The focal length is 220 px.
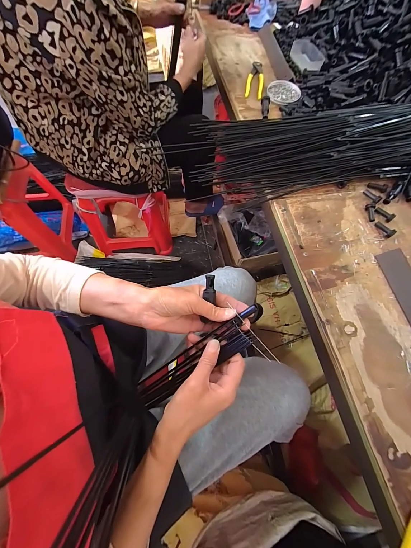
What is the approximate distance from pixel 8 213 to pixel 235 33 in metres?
1.010

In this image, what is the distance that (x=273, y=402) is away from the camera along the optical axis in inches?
14.56

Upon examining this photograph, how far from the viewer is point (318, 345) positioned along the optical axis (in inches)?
14.96

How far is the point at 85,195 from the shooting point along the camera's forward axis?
82.2cm

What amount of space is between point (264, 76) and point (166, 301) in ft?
2.404

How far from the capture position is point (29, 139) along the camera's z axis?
2.152ft

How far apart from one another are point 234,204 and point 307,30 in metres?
0.599

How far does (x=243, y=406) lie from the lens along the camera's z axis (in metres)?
0.375

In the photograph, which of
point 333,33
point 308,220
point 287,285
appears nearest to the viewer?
point 308,220

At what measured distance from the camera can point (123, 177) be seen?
0.695 m

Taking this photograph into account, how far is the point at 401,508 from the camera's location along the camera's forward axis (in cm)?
26.8

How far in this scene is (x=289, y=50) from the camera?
66.4cm

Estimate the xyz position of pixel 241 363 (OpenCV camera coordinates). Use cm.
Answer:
(4.6, 11.6, 28.4)

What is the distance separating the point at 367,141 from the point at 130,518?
2.397 ft

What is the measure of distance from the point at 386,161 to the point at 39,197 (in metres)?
1.403

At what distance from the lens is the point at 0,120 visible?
2.088ft

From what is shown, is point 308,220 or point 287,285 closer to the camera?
point 308,220

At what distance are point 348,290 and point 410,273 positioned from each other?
0.349 ft

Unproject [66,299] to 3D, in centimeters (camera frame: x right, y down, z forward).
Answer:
(-20.5, 3.8, 32.2)

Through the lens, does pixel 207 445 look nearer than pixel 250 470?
Yes

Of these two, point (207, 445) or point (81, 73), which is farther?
point (81, 73)

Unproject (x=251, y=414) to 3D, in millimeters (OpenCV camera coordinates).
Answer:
(77, 236, 367)

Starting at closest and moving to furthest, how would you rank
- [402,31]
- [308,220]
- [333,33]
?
[308,220]
[402,31]
[333,33]
